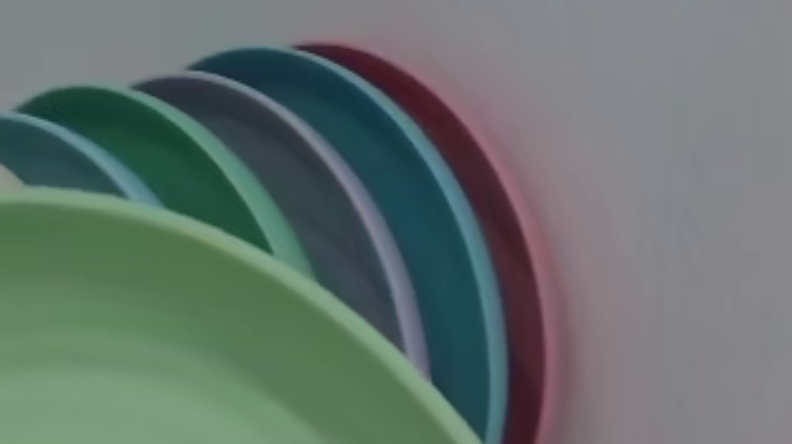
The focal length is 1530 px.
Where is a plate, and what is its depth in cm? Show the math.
Pixel: (361, 123)
Endpoints: (271, 49), (506, 361)
Size in pixels = √((506 − 271)² + (361 − 49)²) = 391 px
Physical size ≈ 12.0 cm
Distance = focal length × physical size / size in pixels = 1530 × 12.0 / 391 = 47.0 cm
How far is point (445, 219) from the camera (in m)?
0.46
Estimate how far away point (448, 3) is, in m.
0.47
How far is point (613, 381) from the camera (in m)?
0.47
